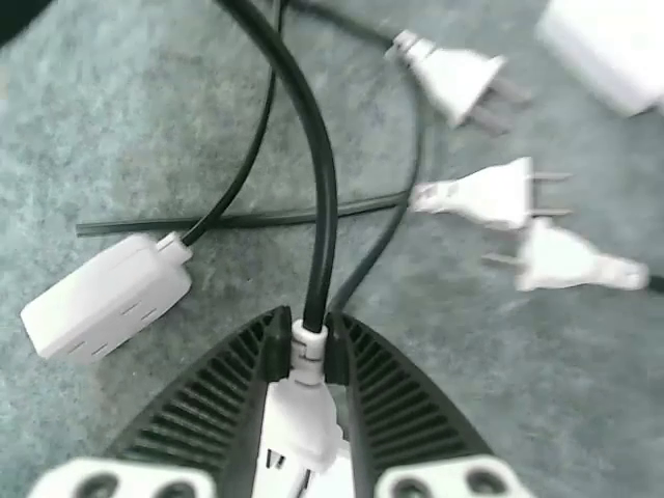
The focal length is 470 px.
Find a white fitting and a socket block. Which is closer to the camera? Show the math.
White fitting: pixel (302, 410), depth: about 12.9 cm
Socket block: pixel (104, 297), depth: about 15.5 cm
Compare the depths: 12.9 < 15.5
Closer to the camera: white fitting
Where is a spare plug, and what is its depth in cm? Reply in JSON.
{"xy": [489, 194], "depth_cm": 16.1}
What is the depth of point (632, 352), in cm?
16.0
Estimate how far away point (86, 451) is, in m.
0.178
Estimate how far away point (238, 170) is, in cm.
18.6
